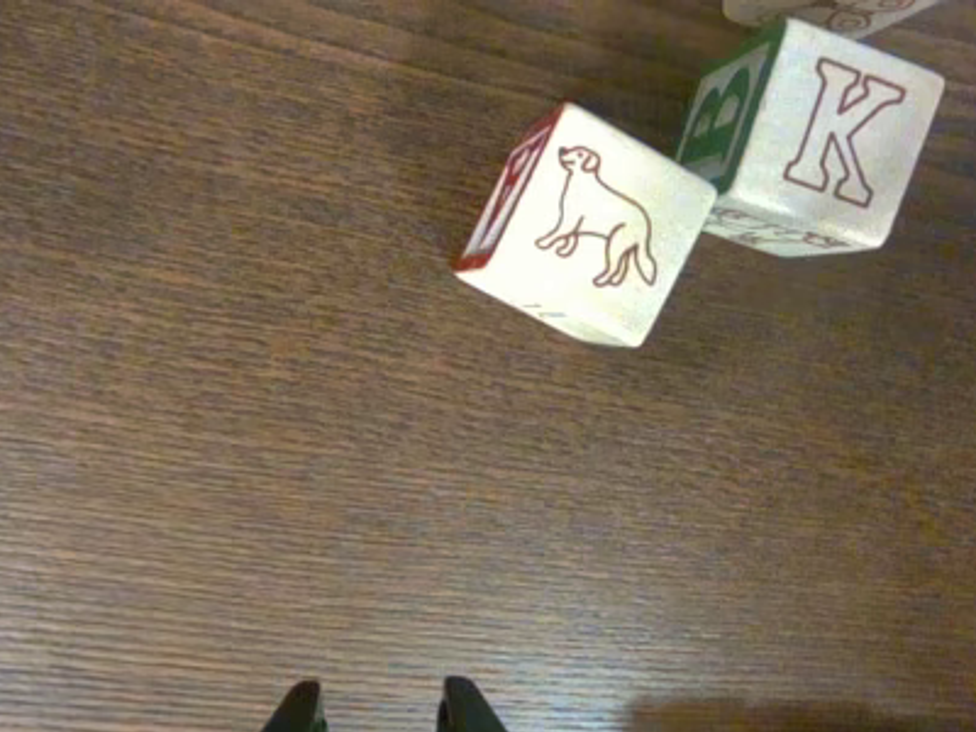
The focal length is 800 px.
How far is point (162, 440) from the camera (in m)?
0.157
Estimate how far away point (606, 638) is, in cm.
17.5
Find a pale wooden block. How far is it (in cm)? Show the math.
Pixel: (813, 111)
Opposite edges: (693, 103), (905, 183)
Size in pixels = √((905 - 693)² + (183 - 103)²) = 227 px
Physical size ≈ 4.0 cm
Distance from the camera = focal length · physical size / size in pixels = 800 · 4.0 / 227 = 14.1 cm
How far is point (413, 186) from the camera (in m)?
0.155
